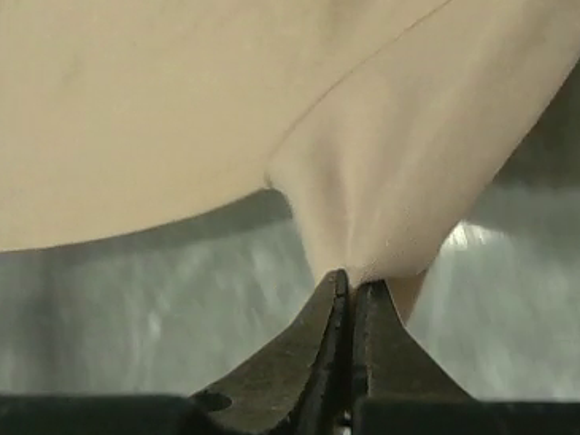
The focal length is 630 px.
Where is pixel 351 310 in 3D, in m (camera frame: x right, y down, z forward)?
(0.012, 0.018, 0.118)

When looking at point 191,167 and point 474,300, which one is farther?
point 191,167

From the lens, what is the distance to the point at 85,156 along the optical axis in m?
0.46

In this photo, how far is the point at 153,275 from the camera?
513 mm

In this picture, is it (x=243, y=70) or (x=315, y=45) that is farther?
(x=243, y=70)

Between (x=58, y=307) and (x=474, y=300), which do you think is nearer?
(x=474, y=300)

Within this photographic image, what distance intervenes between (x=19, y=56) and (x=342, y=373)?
1.692 ft

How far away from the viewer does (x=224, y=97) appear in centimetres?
38.7

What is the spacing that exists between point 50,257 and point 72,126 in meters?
0.21

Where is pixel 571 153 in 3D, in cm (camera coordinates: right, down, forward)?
(12.8, -2.9, 26.9)

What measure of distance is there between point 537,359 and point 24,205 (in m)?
0.38

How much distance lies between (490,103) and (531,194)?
120 mm

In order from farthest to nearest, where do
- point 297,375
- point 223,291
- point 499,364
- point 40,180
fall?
point 40,180 > point 223,291 > point 499,364 > point 297,375

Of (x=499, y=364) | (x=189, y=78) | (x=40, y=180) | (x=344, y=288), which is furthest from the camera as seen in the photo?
(x=40, y=180)

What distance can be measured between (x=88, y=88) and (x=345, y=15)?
0.22 m

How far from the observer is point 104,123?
45.6 cm

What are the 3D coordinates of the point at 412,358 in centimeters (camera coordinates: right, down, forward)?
(1.8, 2.1, 9.1)

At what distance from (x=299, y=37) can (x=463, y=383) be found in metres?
0.21

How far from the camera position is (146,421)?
0.03 meters

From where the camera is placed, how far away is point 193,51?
40.6 cm

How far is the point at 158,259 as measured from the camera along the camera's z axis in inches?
19.96

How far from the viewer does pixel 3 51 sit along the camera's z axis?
1.781 feet

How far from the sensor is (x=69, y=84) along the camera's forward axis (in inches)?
19.06
